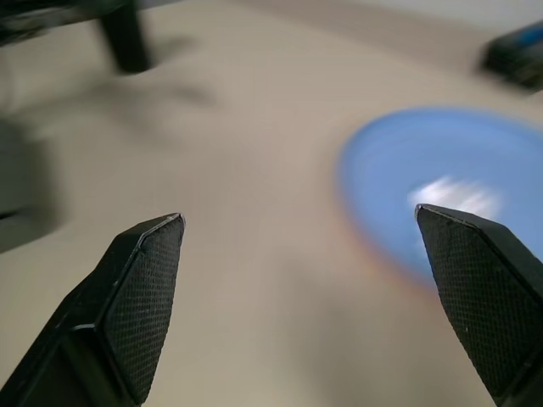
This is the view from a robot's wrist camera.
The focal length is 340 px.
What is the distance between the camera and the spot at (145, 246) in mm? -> I'd say 74 millimeters.
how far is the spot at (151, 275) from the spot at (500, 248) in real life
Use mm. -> Roughly 74 millimeters in a straight line.
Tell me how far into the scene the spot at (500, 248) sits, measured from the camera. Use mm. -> That's 68 millimeters.
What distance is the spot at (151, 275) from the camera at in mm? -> I'd estimate 75 millimeters.
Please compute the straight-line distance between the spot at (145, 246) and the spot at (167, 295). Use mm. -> Somewhere around 18 millimeters.
